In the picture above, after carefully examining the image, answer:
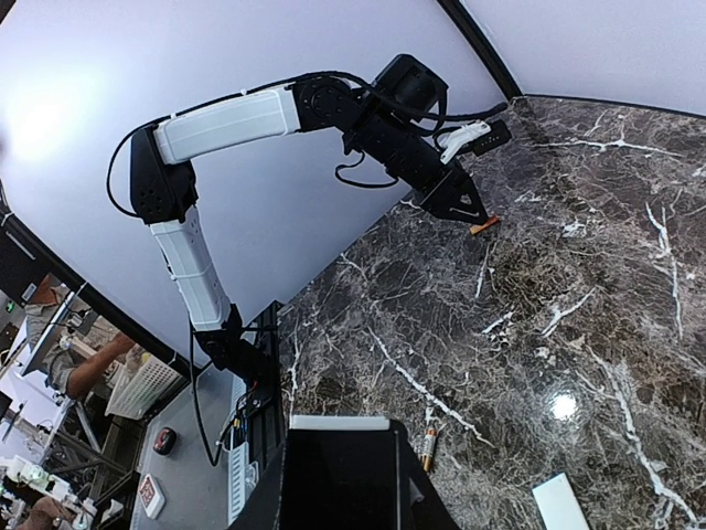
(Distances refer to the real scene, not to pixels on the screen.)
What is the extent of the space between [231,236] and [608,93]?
0.77 metres

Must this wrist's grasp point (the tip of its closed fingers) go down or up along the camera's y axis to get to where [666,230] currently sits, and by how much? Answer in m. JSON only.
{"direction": "up", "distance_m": 0.087}

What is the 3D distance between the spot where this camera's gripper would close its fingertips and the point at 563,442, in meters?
0.25

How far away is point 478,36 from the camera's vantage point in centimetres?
66.8

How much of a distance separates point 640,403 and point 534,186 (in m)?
0.34

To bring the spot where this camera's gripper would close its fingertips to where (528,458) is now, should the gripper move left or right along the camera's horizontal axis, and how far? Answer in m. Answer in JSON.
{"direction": "right", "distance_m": 0.152}

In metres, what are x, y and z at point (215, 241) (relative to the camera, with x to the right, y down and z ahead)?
(-0.264, -0.052, 0.758)

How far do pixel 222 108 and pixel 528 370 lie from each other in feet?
1.38

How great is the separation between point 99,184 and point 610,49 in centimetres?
95.3

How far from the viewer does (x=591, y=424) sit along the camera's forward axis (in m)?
0.23

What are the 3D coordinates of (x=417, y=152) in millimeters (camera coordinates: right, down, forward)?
(87, -131, 419)

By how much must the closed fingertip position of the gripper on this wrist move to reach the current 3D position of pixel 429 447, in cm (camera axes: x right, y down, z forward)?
(8.2, 12.0, 23.1)

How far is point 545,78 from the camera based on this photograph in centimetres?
60.6

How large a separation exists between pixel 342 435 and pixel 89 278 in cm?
88.6

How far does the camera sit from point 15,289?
2.531ft

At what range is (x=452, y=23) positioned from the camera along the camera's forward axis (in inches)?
26.21

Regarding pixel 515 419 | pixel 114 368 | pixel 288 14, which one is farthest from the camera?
pixel 114 368

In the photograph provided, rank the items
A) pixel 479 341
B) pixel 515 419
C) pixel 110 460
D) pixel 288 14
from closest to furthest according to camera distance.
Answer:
pixel 515 419 < pixel 479 341 < pixel 288 14 < pixel 110 460

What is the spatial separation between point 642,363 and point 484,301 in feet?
0.66

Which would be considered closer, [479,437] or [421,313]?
[479,437]

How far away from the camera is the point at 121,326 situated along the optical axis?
77.8 centimetres

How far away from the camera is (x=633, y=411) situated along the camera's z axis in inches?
8.44

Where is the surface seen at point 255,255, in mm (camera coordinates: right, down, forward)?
(-184, -22, 786)

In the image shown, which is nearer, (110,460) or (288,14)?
(288,14)

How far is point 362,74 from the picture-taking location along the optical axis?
2.234ft

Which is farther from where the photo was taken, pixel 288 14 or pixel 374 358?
pixel 288 14

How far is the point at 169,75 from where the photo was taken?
0.61 m
